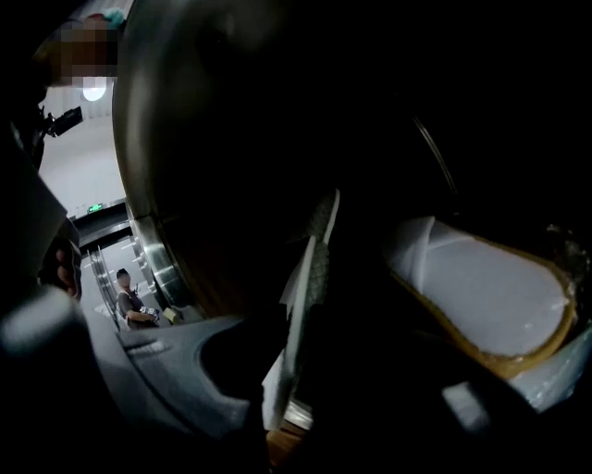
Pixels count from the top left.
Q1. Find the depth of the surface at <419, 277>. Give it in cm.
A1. 10.7 cm

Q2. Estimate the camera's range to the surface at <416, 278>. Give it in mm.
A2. 110 mm

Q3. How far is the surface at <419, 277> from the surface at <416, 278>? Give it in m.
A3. 0.003 m

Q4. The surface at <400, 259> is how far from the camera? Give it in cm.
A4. 14.5 cm

